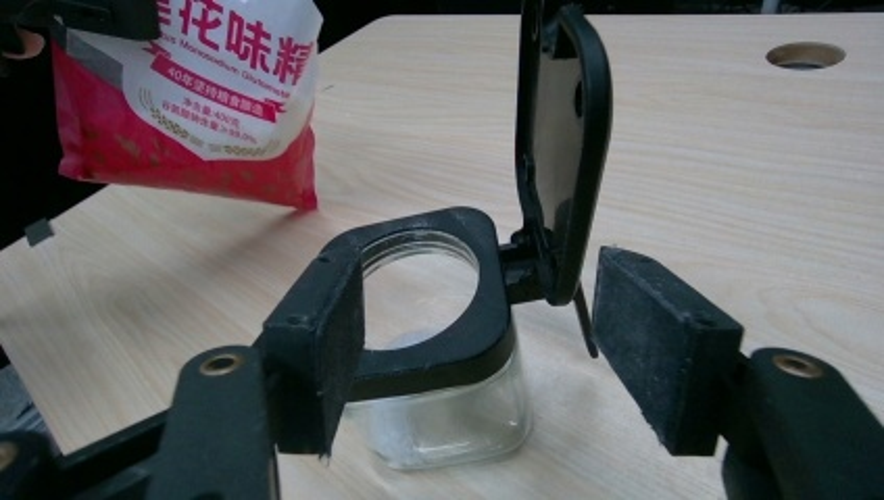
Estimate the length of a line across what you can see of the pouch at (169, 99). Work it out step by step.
Actual size ≈ 14.0 cm
Endpoints: (55, 96), (313, 105)
Size in pixels = √((313 - 55)² + (105 - 96)²) = 258 px
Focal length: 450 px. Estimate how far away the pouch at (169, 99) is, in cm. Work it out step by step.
Depth = focal length · actual size / size in pixels = 450 · 14.0 / 258 = 24.4 cm
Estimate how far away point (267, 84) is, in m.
0.244
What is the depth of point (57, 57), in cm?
23.8
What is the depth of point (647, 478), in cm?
17.3
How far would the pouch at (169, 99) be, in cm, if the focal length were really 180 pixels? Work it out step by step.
Depth = focal length · actual size / size in pixels = 180 · 14.0 / 258 = 9.8 cm
